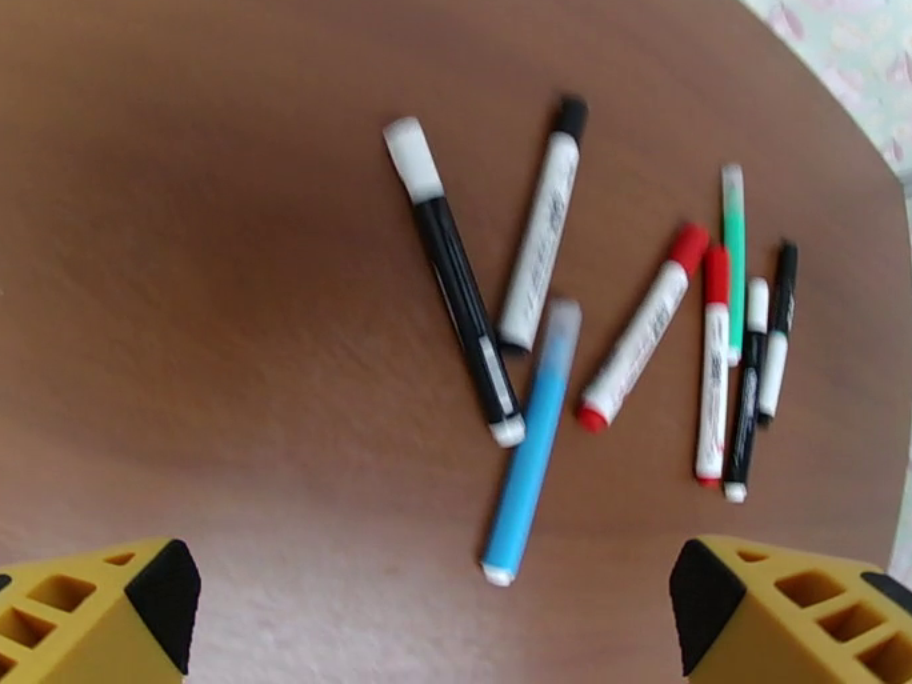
Horizontal alignment with the pen caps near (x=572, y=116) requires moving which way, left or right?
right
How much approach distance remains between the fingertips and the pen caps near (x=572, y=116) (cm)? Leave out the unit.
23.7
